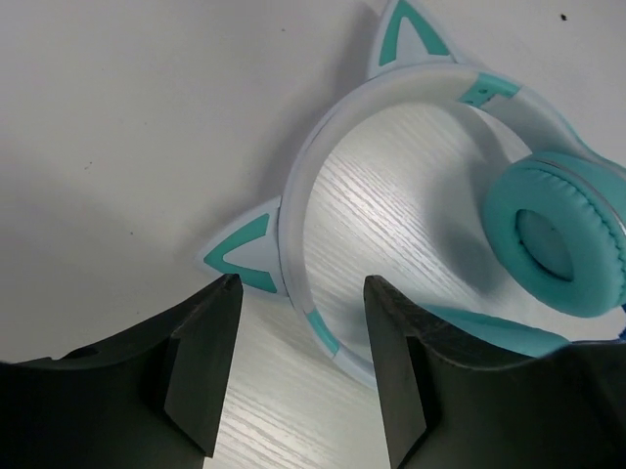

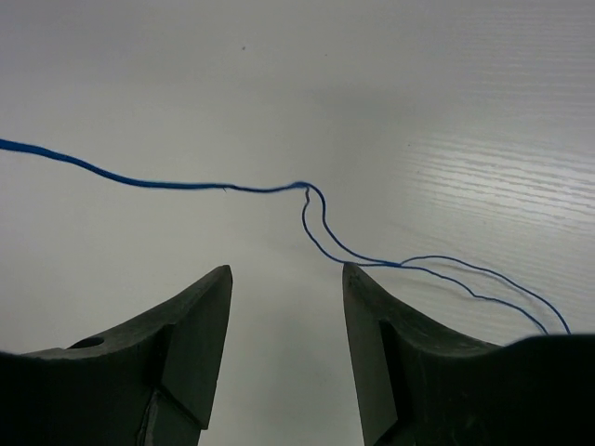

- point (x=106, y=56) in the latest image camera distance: 12.7 inches.
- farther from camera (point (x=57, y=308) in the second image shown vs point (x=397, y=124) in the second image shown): Point (x=57, y=308) in the second image shown.
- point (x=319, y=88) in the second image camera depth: 10.1 inches.
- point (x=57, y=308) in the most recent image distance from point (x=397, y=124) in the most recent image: 12.5 inches.
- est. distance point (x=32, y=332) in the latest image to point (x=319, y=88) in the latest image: 12.7 inches.
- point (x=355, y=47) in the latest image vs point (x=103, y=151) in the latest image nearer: Point (x=355, y=47) in the latest image.
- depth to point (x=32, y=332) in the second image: 12.7 inches.
